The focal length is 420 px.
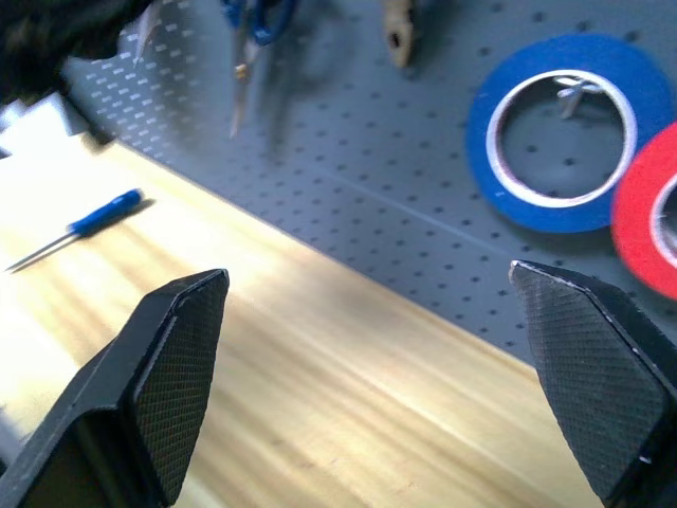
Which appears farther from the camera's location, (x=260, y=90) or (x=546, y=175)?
(x=260, y=90)

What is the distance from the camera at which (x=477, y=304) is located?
36.1 cm

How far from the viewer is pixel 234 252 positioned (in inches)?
17.36

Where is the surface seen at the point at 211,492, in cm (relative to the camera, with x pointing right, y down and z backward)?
(-7.9, 15.8, -27.0)

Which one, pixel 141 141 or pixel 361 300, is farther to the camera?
pixel 141 141

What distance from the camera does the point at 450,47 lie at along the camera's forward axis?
0.851 ft

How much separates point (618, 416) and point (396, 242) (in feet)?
1.044

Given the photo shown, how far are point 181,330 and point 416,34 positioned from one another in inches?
10.19

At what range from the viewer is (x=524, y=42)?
0.233 m

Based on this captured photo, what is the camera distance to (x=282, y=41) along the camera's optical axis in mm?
330

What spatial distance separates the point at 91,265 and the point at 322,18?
0.324 meters

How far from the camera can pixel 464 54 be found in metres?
0.257

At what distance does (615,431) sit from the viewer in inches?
2.59

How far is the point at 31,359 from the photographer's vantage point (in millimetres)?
338

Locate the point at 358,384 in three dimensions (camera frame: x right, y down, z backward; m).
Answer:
(0.022, 0.106, -0.335)

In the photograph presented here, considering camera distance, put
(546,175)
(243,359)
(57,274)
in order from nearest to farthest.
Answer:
(546,175)
(243,359)
(57,274)

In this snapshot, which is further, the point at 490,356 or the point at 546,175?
the point at 490,356

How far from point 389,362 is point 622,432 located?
0.968ft

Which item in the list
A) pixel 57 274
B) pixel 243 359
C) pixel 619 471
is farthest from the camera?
pixel 57 274

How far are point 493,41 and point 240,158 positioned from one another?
288 mm

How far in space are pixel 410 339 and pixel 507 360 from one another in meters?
0.085

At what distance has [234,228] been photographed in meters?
0.472

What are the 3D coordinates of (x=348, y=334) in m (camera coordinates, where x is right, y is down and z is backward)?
(0.015, 0.073, -0.371)
